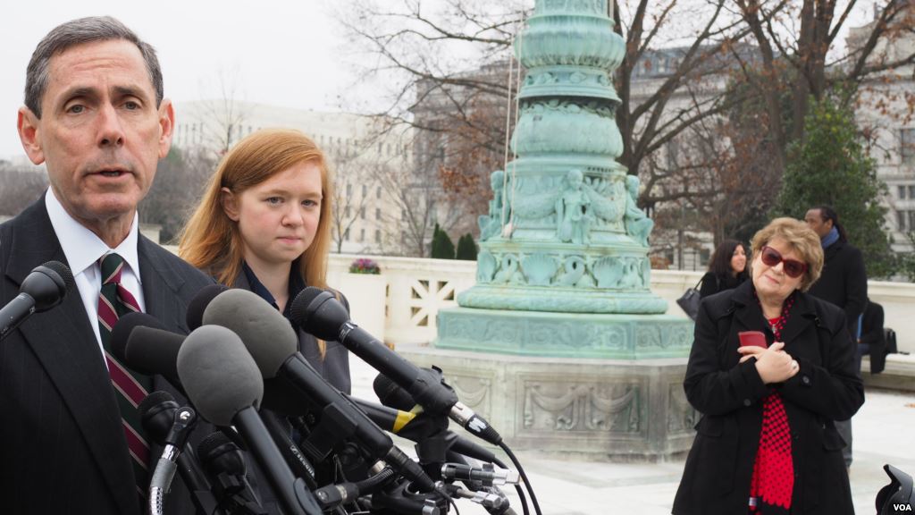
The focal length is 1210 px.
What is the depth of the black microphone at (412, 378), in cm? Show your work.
Edge pixels: (293, 301), (501, 437)
Real size across the view ≈ 42.8 cm
Size in pixels = √((501 - 293)² + (437 - 301)²) = 249 px
Distance from the camera = focal length × real size / size in pixels = 1210 × 42.8 / 249 = 208.0 cm
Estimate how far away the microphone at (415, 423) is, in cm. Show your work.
Edge pixels: (358, 398), (490, 462)
Real size across the view ≈ 26.4 cm
Size in pixels = √((490 - 358)² + (462 - 398)²) = 147 px
Distance from the camera = focal length × real size / size in pixels = 1210 × 26.4 / 147 = 217.3 cm
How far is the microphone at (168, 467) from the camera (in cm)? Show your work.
Edge pixels: (187, 407), (151, 514)
Real size across the view ≈ 17.4 cm
Size in pixels = √((187 - 151)² + (514 - 407)²) = 113 px
Distance from the camera = focal length × real size / size in pixels = 1210 × 17.4 / 113 = 186.3 cm
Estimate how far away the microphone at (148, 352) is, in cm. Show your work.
Edge pixels: (122, 317), (181, 393)
Real size across the view ≈ 16.6 cm
Size in pixels = √((181 - 122)² + (393 - 317)²) = 96 px
Distance from the camera = focal length × real size / size in pixels = 1210 × 16.6 / 96 = 209.2 cm
